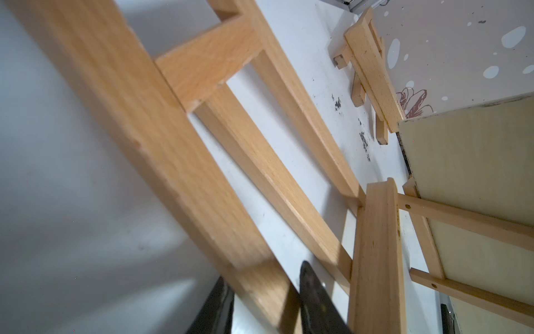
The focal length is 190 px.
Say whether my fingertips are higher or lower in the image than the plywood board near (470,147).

lower

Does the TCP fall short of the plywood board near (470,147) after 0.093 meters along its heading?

yes

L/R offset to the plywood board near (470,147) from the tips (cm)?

right by 22.4 centimeters

